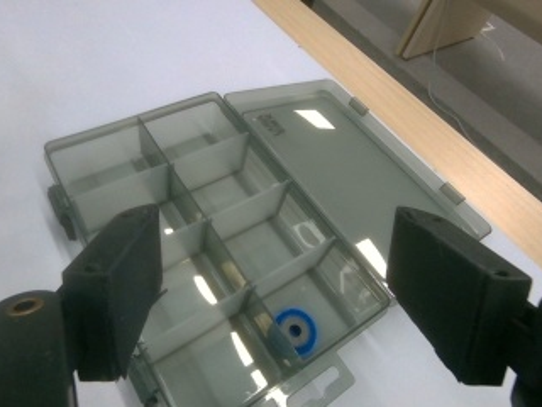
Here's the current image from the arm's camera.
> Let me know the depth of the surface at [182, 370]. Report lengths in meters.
about 0.205 m
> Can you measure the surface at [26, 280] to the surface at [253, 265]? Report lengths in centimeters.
about 14.2 cm
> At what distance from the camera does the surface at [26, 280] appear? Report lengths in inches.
about 8.4 in
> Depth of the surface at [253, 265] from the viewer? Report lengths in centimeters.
about 25.2 cm
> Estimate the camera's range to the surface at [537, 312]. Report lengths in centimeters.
about 6.7 cm
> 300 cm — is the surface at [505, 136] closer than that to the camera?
yep
